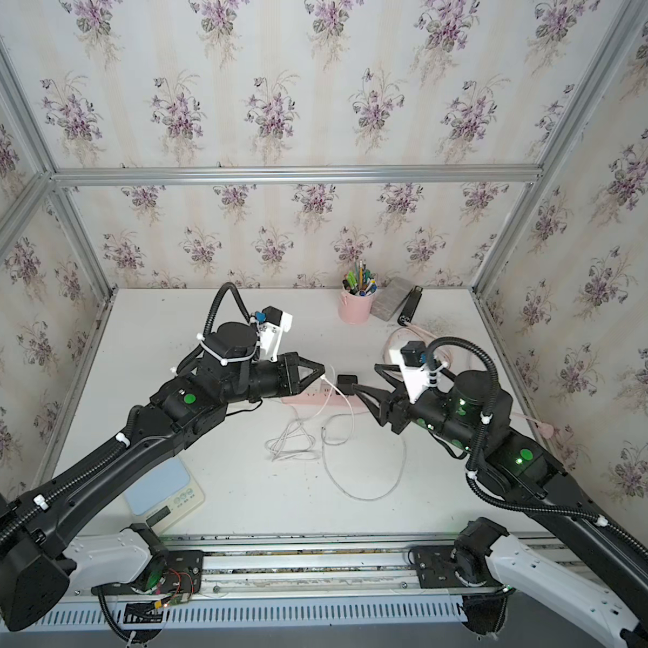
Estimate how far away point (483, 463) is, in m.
0.52
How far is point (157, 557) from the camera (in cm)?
64.2
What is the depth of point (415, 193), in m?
1.04
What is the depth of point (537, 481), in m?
0.49
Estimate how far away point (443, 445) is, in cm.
60.5
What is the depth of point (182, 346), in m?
1.08
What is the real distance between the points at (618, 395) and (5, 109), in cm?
137.0
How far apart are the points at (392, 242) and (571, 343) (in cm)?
50.6
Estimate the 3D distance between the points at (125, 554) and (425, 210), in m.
1.02
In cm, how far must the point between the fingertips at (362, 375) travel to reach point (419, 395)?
11.1
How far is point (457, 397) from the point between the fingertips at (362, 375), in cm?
19.0
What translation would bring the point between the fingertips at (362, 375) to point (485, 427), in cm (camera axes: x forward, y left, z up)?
-17.4, -12.5, -4.7
